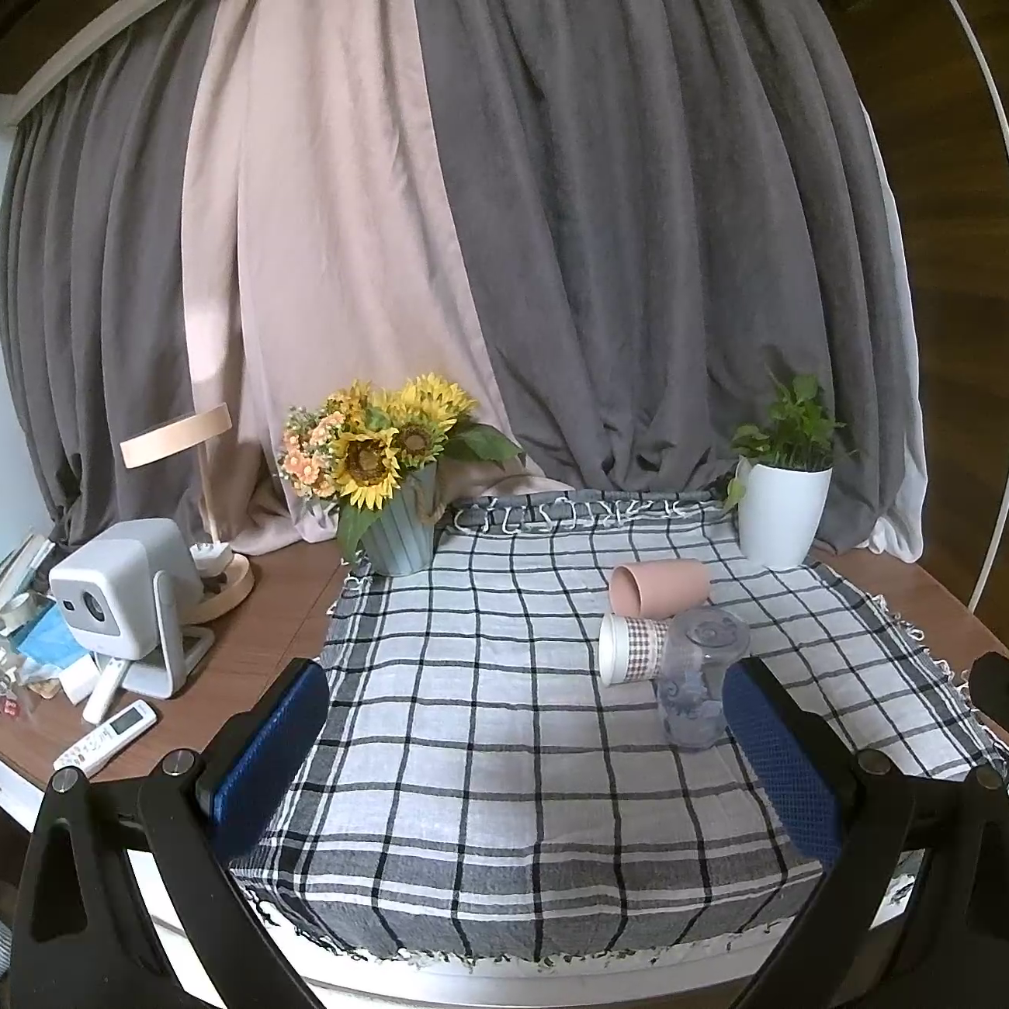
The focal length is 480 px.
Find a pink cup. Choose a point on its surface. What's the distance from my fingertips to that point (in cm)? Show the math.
Where the fingertips would meet: at (524, 650), depth: about 13.1 cm
Pink cup: at (659, 586), depth: about 52.1 cm
Ahead = object depth - fingertip depth = 52.1 - 13.1 = 39.0 cm
Right of the fingertips: about 15.1 cm
Down from the fingertips: about 3.3 cm
Distance = sqrt(ahead^2 + right^2 + down^2) = sqrt(39.0^2 + 15.1^2 + 3.3^2) = 42.0 cm
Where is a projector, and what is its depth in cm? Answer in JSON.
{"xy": [123, 594], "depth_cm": 38.0}
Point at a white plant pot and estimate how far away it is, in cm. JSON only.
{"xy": [784, 515], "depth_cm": 59.0}
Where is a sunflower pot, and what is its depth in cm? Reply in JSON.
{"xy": [400, 536], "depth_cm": 65.5}
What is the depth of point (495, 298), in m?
0.679
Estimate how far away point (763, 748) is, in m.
0.084
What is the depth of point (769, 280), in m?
0.578
